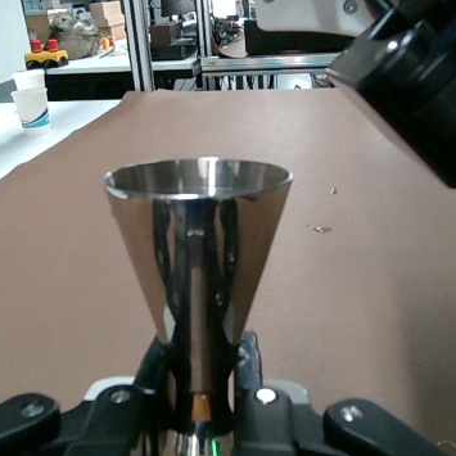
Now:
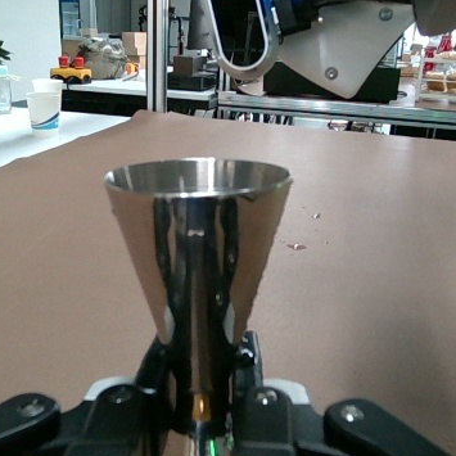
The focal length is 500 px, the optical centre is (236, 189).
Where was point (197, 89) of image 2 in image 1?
[178, 58]
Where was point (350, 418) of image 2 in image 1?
on the gripper
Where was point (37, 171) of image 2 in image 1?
[42, 177]
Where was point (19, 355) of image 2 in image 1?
[81, 393]
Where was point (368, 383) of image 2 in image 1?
[429, 375]
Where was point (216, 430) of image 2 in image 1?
moved
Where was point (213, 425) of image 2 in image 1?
moved
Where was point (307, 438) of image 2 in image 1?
on the gripper
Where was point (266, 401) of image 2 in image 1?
on the gripper
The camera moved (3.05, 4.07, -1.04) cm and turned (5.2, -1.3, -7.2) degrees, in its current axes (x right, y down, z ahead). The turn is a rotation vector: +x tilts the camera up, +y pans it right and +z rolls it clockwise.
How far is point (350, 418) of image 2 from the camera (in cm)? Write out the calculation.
In image 1: it moves with the camera, so can't triangulate
Estimated depth ≈ 10.8 cm
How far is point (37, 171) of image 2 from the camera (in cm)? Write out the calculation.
In image 1: (42, 177)
Lens distortion: small
Corrected for the turn = (42, 177) rotated by (-5.2, 1.3, 7.2) degrees = (55, 199)
Disparity in y = 199 - 171 = 28 px
Pixels from centre = 199 - 189 = 10 px
Depth = (focal length * move down - pixels from centre * move ahead) / disparity = (500 * 4.07 - 10 * (-1.04)) / 28 = (2035 - (-10.4)) / 28 = 2045.4 / 28 = 73.0 cm
